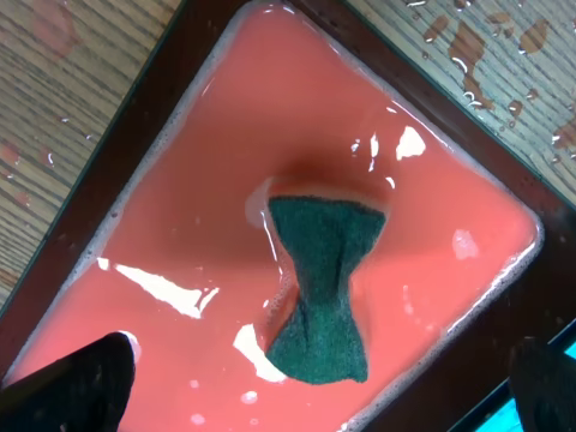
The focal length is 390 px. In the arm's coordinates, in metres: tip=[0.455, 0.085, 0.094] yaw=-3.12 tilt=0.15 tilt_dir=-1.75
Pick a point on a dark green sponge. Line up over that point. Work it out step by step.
Dark green sponge: pixel (328, 229)
Spot straight below the gripper: (316, 248)
Offset right in the image ≈ 0.005 m
Offset up in the image ≈ 0.008 m
Image right, in the arm's axes = (cos(yaw), sin(yaw)) = (cos(-3.12), sin(-3.12)) = (-1.000, -0.022)
Image up, in the arm's axes = (-sin(yaw), cos(yaw)) = (0.022, -1.000)
Move = offset right * image right + offset up * image up = 0.005 * (-1.000, -0.022) + 0.008 * (0.022, -1.000) = (-0.005, -0.008) m
Target = tip + move = (0.455, 0.085) + (-0.005, -0.008) = (0.450, 0.077) m
Distance to move = sqrt((-0.005)^2 + (-0.008)^2) = 0.009 m
Lined up already (within 0.02 m)? 0.009 < 0.02, so yes
